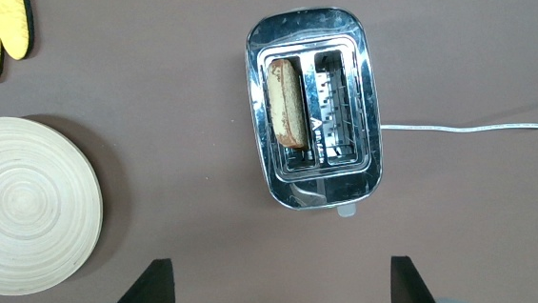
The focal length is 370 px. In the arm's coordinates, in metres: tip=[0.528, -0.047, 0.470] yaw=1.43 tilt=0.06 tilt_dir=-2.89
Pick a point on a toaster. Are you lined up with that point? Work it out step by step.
Toaster: pixel (314, 110)
Spot straight below the gripper: (301, 161)
Gap right in the picture ≈ 0.017 m
Gap up in the picture ≈ 0.065 m
Picture right, in the arm's axes = (cos(yaw), sin(yaw)) = (cos(1.43), sin(1.43)) = (0.140, 0.990)
Picture up, in the arm's axes = (-sin(yaw), cos(yaw)) = (-0.990, 0.140)
Move = gap right * picture right + gap up * picture up = 0.017 * (0.140, 0.990) + 0.065 * (-0.990, 0.140) = (-0.062, 0.026) m
New position = tip + move = (0.528, -0.047) + (-0.062, 0.026) = (0.466, -0.021) m
Length of the move = sqrt((-0.062)^2 + 0.026^2) = 0.067 m
Lined up (within 0.02 m)? 0.067 >= 0.02, so no
